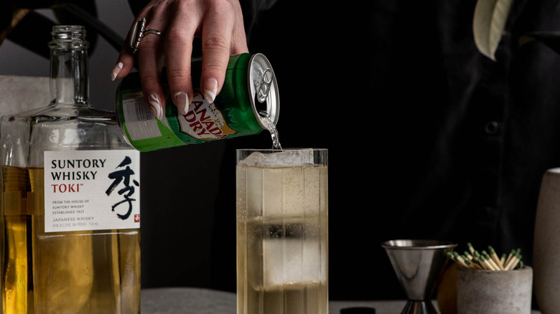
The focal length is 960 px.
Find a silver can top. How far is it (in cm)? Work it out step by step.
Position in the image: (263, 90)
Endpoints: (258, 54), (268, 127)
Apparent size = sqrt((268 - 258)^2 + (127 - 54)^2) = 74 px
Real size: about 5.2 cm
Distance = focal length * real size / apparent size = 960 * 5.2 / 74 = 67.5 cm
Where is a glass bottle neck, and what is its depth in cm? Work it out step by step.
Position in the image: (69, 66)
Endpoints: (67, 26), (70, 103)
Apparent size = sqrt((70 - 67)^2 + (103 - 26)^2) = 77 px
Real size: about 6.1 cm
Distance = focal length * real size / apparent size = 960 * 6.1 / 77 = 76.1 cm
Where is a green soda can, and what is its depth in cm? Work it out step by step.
Position in the image: (203, 116)
Endpoints: (120, 125), (276, 92)
Apparent size = sqrt((276 - 120)^2 + (125 - 92)^2) = 159 px
Real size: about 11.1 cm
Distance = focal length * real size / apparent size = 960 * 11.1 / 159 = 67.0 cm
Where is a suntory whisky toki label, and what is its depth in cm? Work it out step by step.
Position in the image: (92, 190)
Endpoints: (44, 194), (139, 186)
Apparent size = sqrt((139 - 44)^2 + (194 - 186)^2) = 95 px
Real size: about 7.2 cm
Distance = focal length * real size / apparent size = 960 * 7.2 / 95 = 72.8 cm
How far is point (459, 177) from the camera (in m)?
1.001
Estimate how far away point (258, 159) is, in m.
0.676
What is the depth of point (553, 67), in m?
0.990
